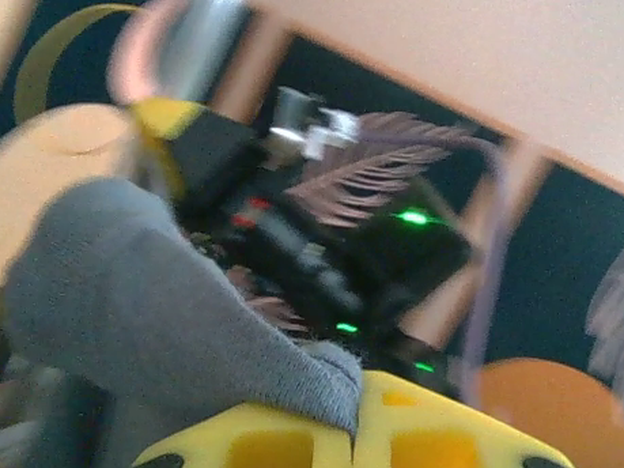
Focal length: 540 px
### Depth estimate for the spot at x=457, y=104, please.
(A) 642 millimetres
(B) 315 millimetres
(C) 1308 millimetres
A

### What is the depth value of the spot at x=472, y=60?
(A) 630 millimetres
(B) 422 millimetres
A

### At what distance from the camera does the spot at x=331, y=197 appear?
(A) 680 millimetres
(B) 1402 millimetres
A

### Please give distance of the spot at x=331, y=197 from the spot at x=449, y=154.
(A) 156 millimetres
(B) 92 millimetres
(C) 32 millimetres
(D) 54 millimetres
A

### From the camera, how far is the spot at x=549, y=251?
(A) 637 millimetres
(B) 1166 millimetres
A

